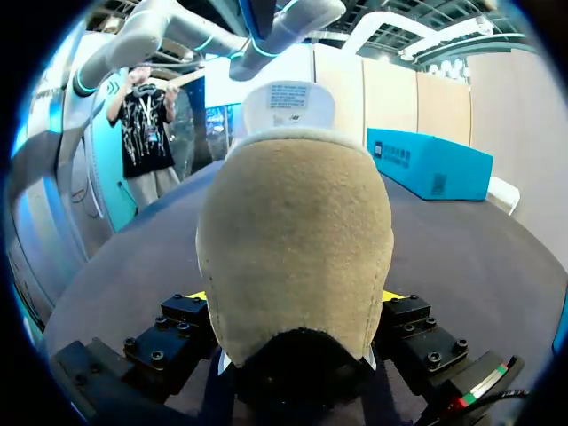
The distance between the camera and the shoebox seen at (427,159) comes out to 0.3 metres.
In camera coordinates, point (399,253) has a depth of 0.2 metres.
In this image, the depth of point (234,119) is roughly 1.8 metres.
